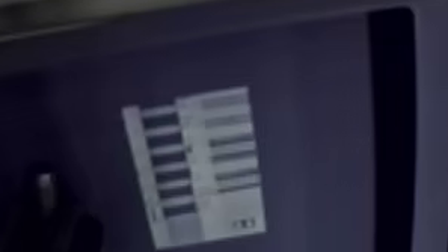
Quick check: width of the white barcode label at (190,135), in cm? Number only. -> 3.6
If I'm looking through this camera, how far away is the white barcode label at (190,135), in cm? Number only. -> 16.5
